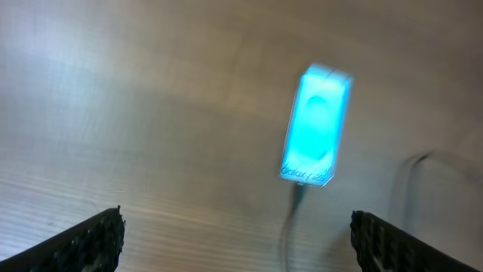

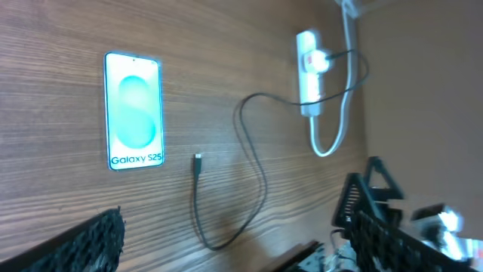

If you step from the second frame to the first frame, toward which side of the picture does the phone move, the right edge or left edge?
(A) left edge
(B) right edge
(B) right edge
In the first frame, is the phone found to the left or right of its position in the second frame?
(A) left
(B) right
(B) right
